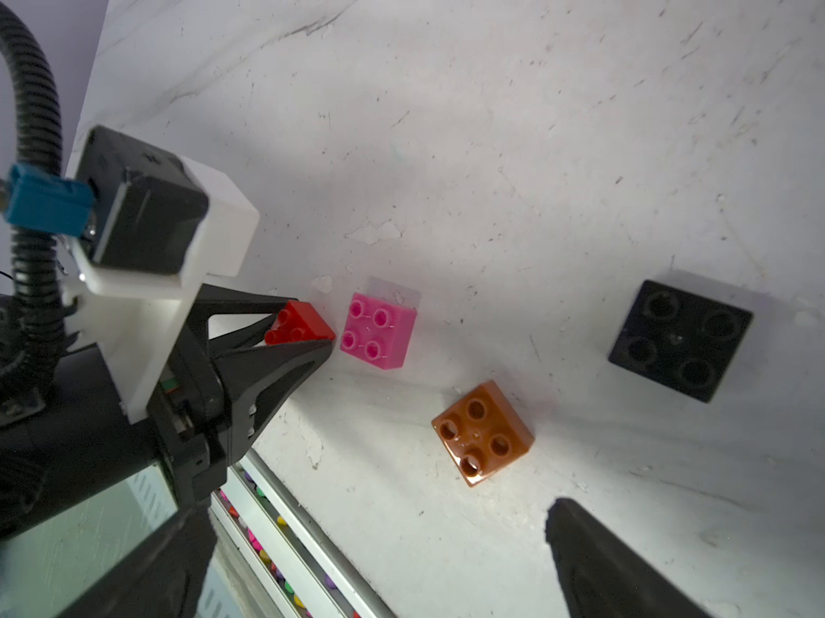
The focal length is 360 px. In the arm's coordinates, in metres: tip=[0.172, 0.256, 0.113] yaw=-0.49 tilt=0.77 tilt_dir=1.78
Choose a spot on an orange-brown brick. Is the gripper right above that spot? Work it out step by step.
Orange-brown brick: pixel (482, 432)
Where the gripper would land: (467, 456)
Offset right in the picture ≈ 0.006 m
Offset up in the picture ≈ 0.010 m
Picture right, in the arm's axes = (cos(yaw), sin(yaw)) = (cos(-0.49), sin(-0.49)) = (0.882, -0.471)
Picture up, in the arm's axes = (-sin(yaw), cos(yaw)) = (0.471, 0.882)
Move = offset right × picture right + offset up × picture up = 0.006 × (0.882, -0.471) + 0.010 × (0.471, 0.882) = (0.010, 0.006) m
Target = tip + move = (0.172, 0.256) + (0.010, 0.006) = (0.182, 0.262) m
Distance to move = √(0.010² + 0.006²) = 0.012 m
Lined up (within 0.02 m)? 0.012 < 0.02, so yes
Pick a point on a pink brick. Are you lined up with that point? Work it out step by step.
Pink brick: pixel (377, 331)
Where the gripper would land: (467, 456)
Offset right in the picture ≈ -0.047 m
Offset up in the picture ≈ 0.052 m
Picture right, in the arm's axes = (cos(yaw), sin(yaw)) = (cos(-0.49), sin(-0.49)) = (0.882, -0.471)
Picture up, in the arm's axes = (-sin(yaw), cos(yaw)) = (0.471, 0.882)
Move = offset right × picture right + offset up × picture up = -0.047 × (0.882, -0.471) + 0.052 × (0.471, 0.882) = (-0.017, 0.068) m
Target = tip + move = (0.172, 0.256) + (-0.017, 0.068) = (0.155, 0.324) m
Distance to move = √((-0.017)² + 0.068²) = 0.070 m
Lined up (within 0.02 m)? 0.070 ≥ 0.02, so no
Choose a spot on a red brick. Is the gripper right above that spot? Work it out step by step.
Red brick: pixel (299, 325)
Where the gripper would land: (467, 456)
Offset right in the picture ≈ -0.100 m
Offset up in the picture ≈ 0.056 m
Picture right, in the arm's axes = (cos(yaw), sin(yaw)) = (cos(-0.49), sin(-0.49)) = (0.882, -0.471)
Picture up, in the arm's axes = (-sin(yaw), cos(yaw)) = (0.471, 0.882)
Move = offset right × picture right + offset up × picture up = -0.100 × (0.882, -0.471) + 0.056 × (0.471, 0.882) = (-0.062, 0.096) m
Target = tip + move = (0.172, 0.256) + (-0.062, 0.096) = (0.110, 0.352) m
Distance to move = √((-0.062)² + 0.096²) = 0.114 m
Lined up (within 0.02 m)? 0.114 ≥ 0.02, so no
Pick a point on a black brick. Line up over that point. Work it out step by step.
Black brick: pixel (678, 340)
Where the gripper would land: (467, 456)
Offset right in the picture ≈ 0.075 m
Offset up in the picture ≈ 0.046 m
Picture right, in the arm's axes = (cos(yaw), sin(yaw)) = (cos(-0.49), sin(-0.49)) = (0.882, -0.471)
Picture up, in the arm's axes = (-sin(yaw), cos(yaw)) = (0.471, 0.882)
Move = offset right × picture right + offset up × picture up = 0.075 × (0.882, -0.471) + 0.046 × (0.471, 0.882) = (0.088, 0.005) m
Target = tip + move = (0.172, 0.256) + (0.088, 0.005) = (0.260, 0.261) m
Distance to move = √(0.088² + 0.005²) = 0.088 m
Lined up before the move (within 0.02 m)? 0.088 ≥ 0.02, so no
